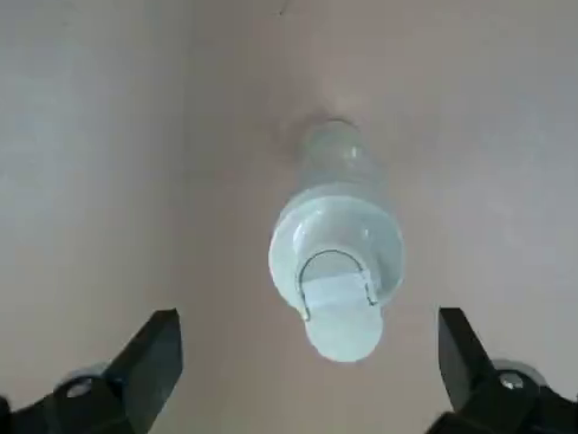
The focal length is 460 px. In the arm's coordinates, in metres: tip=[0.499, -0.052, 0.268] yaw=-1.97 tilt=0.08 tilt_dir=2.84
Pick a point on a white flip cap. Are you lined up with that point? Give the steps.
White flip cap: pixel (337, 272)
Going straight down, the gripper lands at: (315, 295)
Gap right in the image ≈ 0.009 m
Gap up in the image ≈ 0.007 m
Image right, in the arm's axes = (cos(yaw), sin(yaw)) = (cos(-1.97), sin(-1.97)) = (-0.389, -0.921)
Image up, in the arm's axes = (-sin(yaw), cos(yaw)) = (0.921, -0.389)
Move = gap right · image right + gap up · image up = 0.009 · (-0.389, -0.921) + 0.007 · (0.921, -0.389) = (0.003, -0.011) m
Target = tip + move = (0.499, -0.052) + (0.003, -0.011) = (0.502, -0.063) m
Length of the move = √(0.003² + (-0.011)²) = 0.011 m
Lined up (within 0.02 m)? 0.011 < 0.02, so yes
